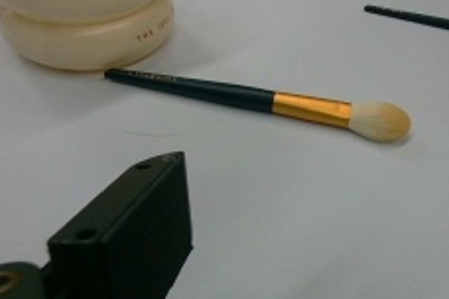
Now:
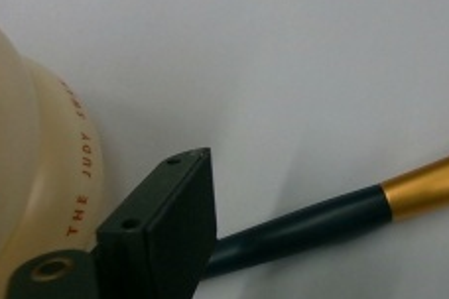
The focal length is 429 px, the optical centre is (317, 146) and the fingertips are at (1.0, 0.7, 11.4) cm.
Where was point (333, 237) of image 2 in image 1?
[224, 101]
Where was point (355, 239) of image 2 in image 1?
[241, 112]
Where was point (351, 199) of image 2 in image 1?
[247, 88]
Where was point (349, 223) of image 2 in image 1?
[242, 95]
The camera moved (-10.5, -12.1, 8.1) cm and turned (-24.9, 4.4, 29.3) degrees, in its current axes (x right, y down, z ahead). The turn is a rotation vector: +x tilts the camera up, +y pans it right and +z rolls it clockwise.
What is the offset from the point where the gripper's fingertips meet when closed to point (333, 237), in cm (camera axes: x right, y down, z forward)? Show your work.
In image 1: (224, 101)
Lens distortion: small
Corrected for the turn = (224, 101) rotated by (24.9, -4.4, -29.3) degrees = (112, -31)
Parallax in y = -31 - 237 = -268 px
Pixels from centre = -31 - 146 = -177 px
Depth = (focal length * move down - pixels from centre * move ahead) / parallax = (429 * (-12.1) - (-177) * 8.1) / (-268) = (-5190.9 - (-1433.7)) / (-268) = -3757.2 / (-268) = 14.0 cm
Right of the camera = (x - centre x) * depth / focal length = (333 - 317) * 14.0 / 429 = 0.5 cm
Down from the camera = (y - centre y) * depth / focal length = (237 - 146) * 14.0 / 429 = 3.0 cm
From the fingertips = (right, down, depth) - fingertips = (0.5, 3.0, 14.0) - (1.0, 0.7, 11.4) = (-0.5, 2.3, 2.6) cm
Between the fingers? no
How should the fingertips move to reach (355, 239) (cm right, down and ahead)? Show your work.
In image 1: (241, 112)
Lens distortion: small
Corrected for the turn = (241, 112) rotated by (24.9, -4.4, -29.3) degrees = (137, -29)
Parallax in y = -29 - 239 = -268 px
Pixels from centre = -29 - 146 = -175 px
Depth = (focal length * move down - pixels from centre * move ahead) / parallax = (429 * (-12.1) - (-175) * 8.1) / (-268) = (-5190.9 - (-1417.5)) / (-268) = -3773.4 / (-268) = 14.1 cm
Right of the camera = (x - centre x) * depth / focal length = (355 - 317) * 14.1 / 429 = 1.2 cm
Down from the camera = (y - centre y) * depth / focal length = (239 - 146) * 14.1 / 429 = 3.1 cm
From the fingertips = (right, down, depth) - fingertips = (1.2, 3.1, 14.1) - (1.0, 0.7, 11.4) = (0.2, 2.4, 2.7) cm
Between the fingers? no
